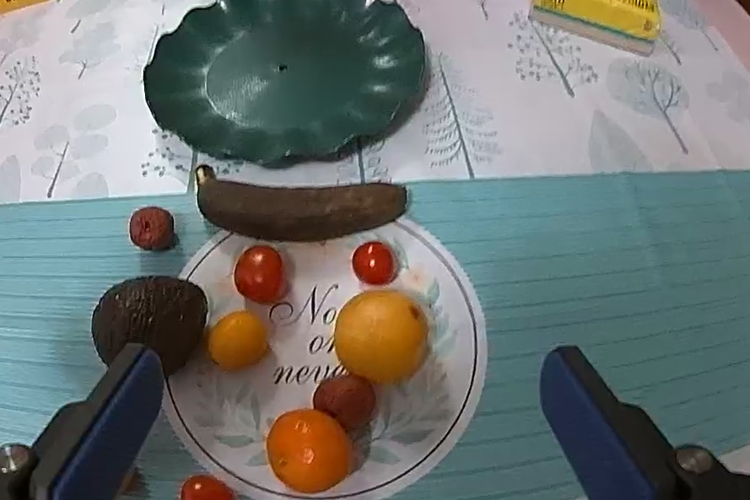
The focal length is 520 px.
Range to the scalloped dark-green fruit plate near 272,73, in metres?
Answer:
0.432 metres.
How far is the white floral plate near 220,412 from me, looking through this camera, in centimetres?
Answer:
27.7 centimetres.
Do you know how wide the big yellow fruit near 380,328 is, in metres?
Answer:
0.049 metres.
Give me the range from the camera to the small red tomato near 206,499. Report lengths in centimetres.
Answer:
22.9 centimetres.
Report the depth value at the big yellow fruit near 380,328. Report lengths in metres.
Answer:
0.260 metres.
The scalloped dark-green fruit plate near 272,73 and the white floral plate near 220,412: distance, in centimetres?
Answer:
28.2 centimetres.
